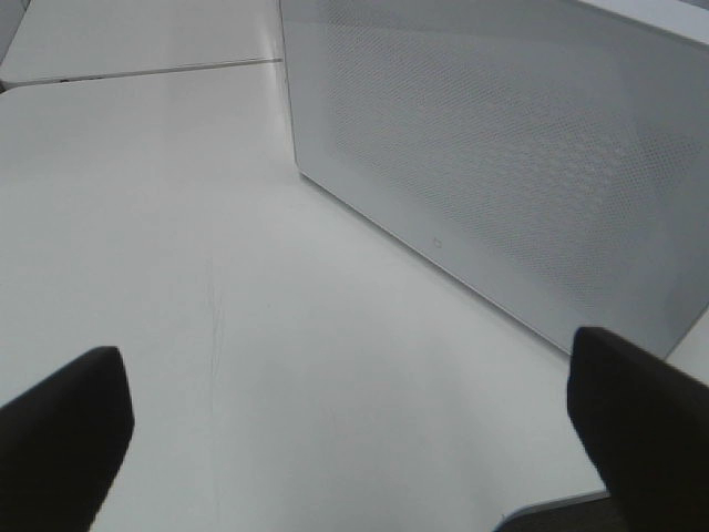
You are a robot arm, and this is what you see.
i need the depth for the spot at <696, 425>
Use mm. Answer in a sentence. The z-distance from the camera to the spot at <696, 425> is 82 millimeters.
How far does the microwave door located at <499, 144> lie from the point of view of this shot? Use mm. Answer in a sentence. From the look of it, the microwave door located at <499, 144> is 342 millimeters from the camera.
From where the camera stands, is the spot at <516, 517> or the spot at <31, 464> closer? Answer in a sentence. Of the spot at <516, 517> and the spot at <31, 464>, the camera is closer to the spot at <31, 464>.
